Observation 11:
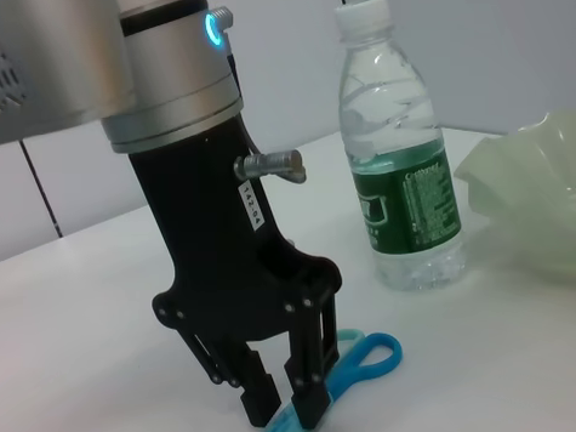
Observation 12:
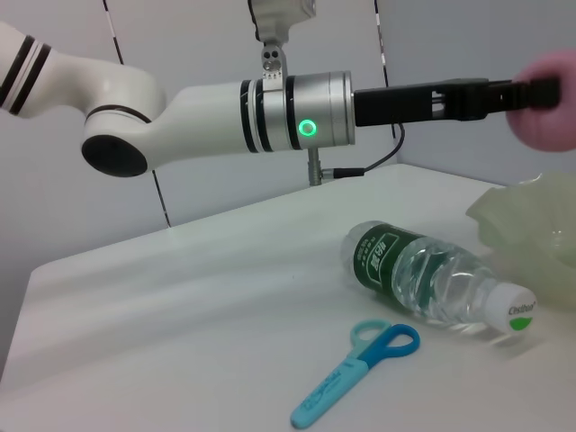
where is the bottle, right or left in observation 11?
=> right
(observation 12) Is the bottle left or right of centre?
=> right
